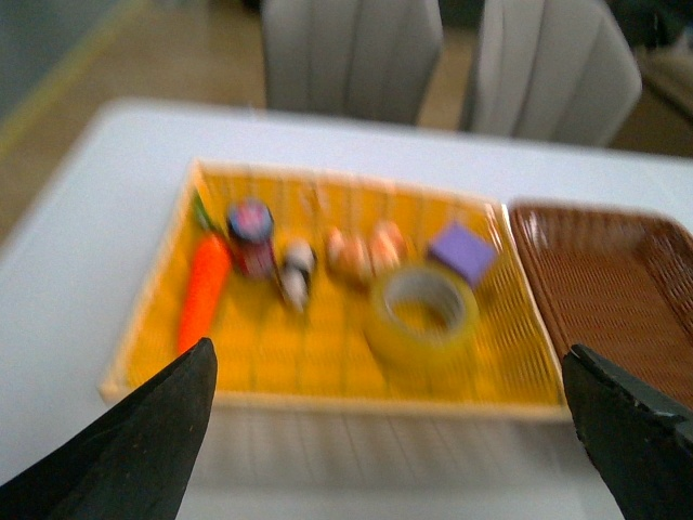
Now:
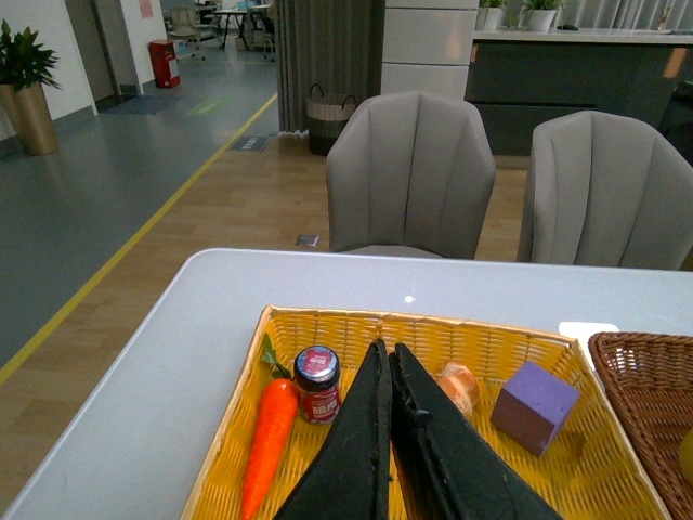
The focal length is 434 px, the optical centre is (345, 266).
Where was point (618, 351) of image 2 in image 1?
[535, 217]
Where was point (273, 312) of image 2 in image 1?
[202, 168]
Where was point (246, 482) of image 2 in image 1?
[180, 328]
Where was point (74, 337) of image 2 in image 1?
out of view
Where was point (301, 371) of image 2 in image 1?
[234, 228]
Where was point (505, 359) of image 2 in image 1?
[433, 221]
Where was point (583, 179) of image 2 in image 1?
[528, 53]
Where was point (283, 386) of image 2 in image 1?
[215, 242]
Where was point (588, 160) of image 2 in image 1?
[536, 32]
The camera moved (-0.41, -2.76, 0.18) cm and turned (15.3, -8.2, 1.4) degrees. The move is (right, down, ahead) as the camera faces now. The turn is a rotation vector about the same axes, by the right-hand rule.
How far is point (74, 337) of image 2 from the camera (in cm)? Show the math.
In image 1: out of view, so can't triangulate
Estimated depth ≈ 165.5 cm
